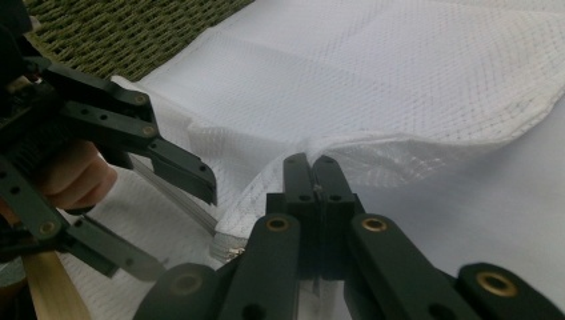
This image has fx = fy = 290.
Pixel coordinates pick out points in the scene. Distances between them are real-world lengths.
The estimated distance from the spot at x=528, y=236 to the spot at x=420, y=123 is 9 centimetres.
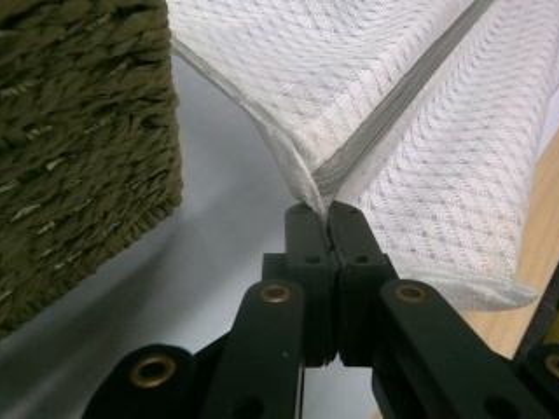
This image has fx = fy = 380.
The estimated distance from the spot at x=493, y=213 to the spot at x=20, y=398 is 17 centimetres.
